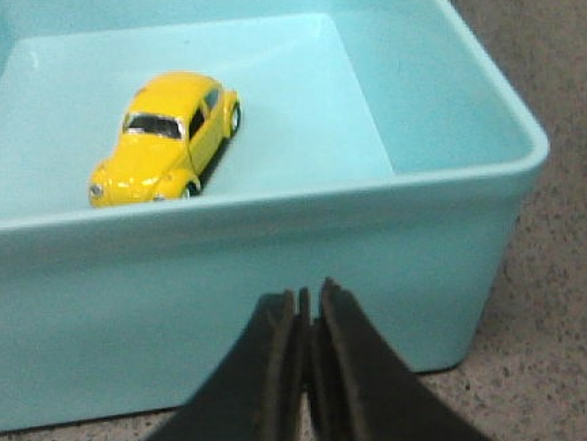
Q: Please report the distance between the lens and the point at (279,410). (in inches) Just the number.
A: 3
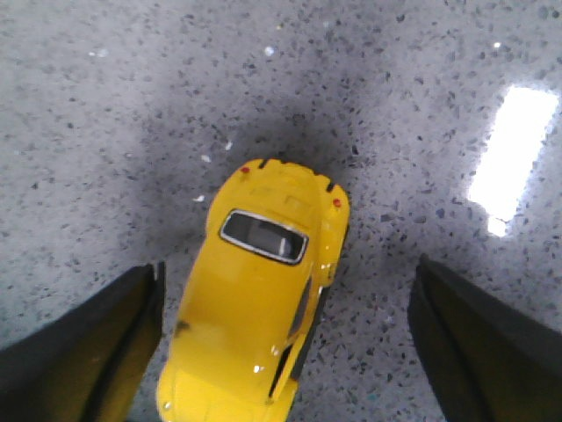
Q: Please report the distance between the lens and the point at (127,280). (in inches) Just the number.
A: 4
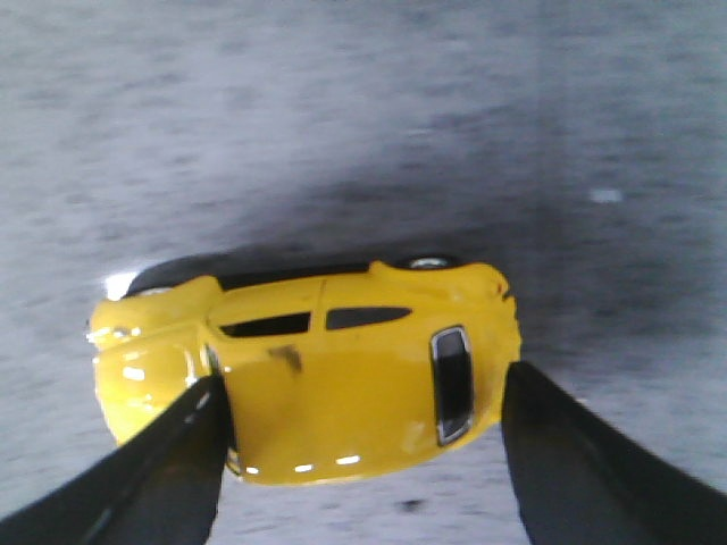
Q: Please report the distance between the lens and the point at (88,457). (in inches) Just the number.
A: 6
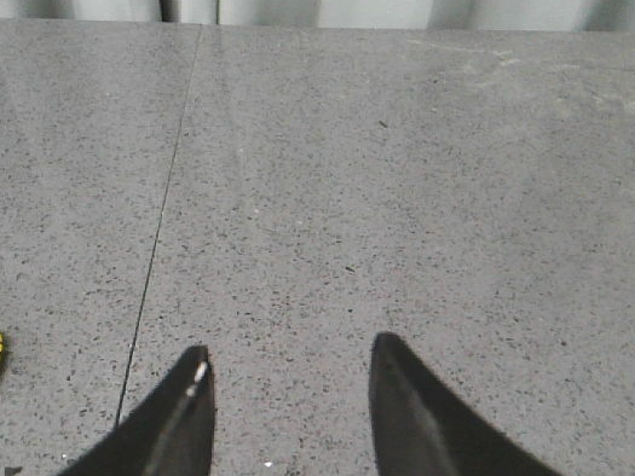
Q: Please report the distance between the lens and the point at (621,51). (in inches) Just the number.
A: 25
